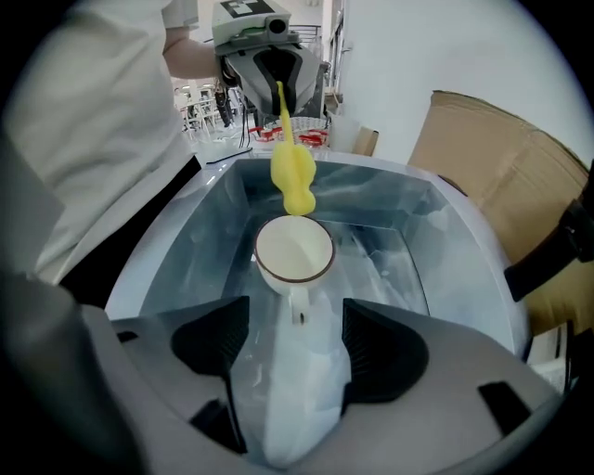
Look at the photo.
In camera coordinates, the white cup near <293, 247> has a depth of 0.117 m.
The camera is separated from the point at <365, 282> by 0.209 m.
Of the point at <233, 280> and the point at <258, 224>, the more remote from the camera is the point at <258, 224>.
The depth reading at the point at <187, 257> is 0.113 m.
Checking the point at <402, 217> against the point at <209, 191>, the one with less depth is the point at <209, 191>.
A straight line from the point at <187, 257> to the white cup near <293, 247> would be 0.102 m long.
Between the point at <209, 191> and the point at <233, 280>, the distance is 0.132 m.
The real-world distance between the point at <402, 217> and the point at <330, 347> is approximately 0.278 m.
